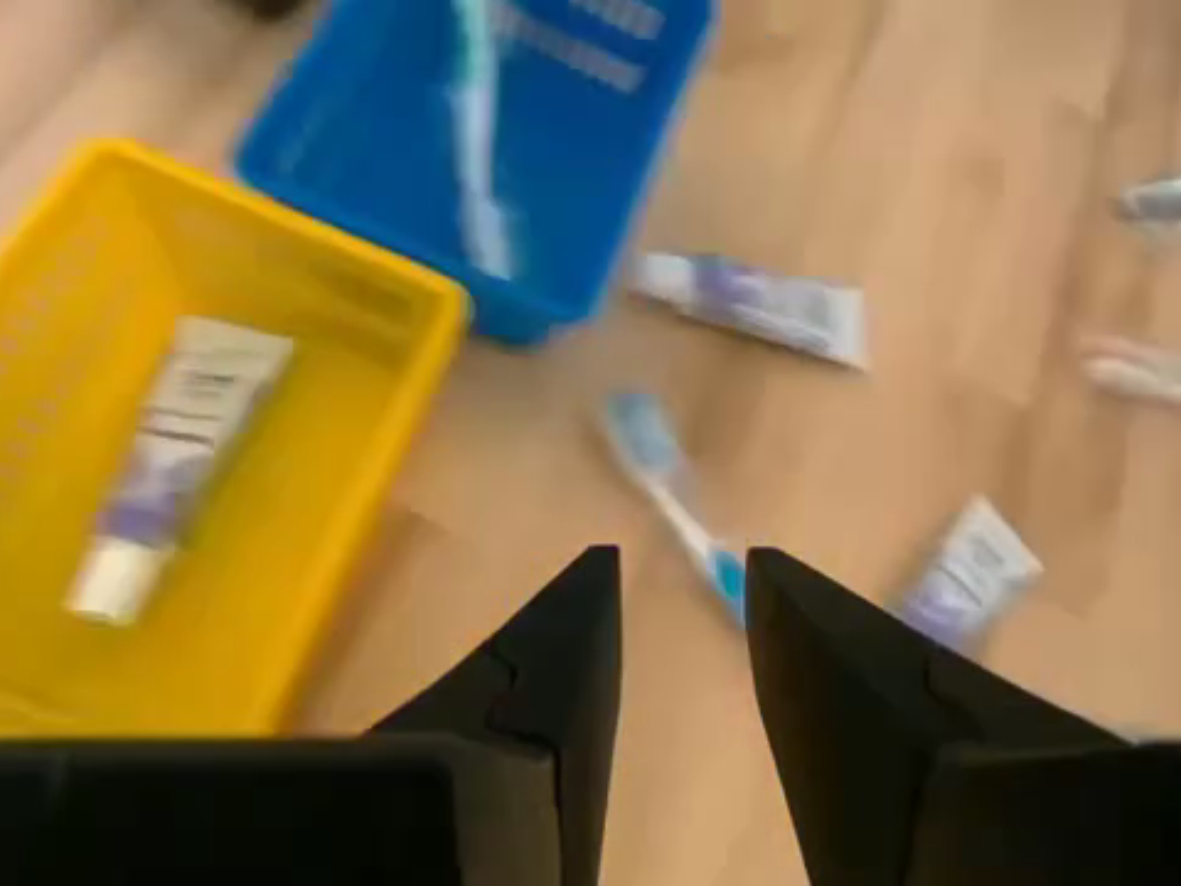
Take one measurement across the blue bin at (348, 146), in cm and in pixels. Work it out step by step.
Actual size ≈ 11.2 cm
Opposite edges: (306, 49), (646, 187)
Size in pixels = sqrt((646 - 306)^2 + (187 - 49)^2) = 367 px
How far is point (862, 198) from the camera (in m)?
0.358
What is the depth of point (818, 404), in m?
0.318
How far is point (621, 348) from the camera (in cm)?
30.3
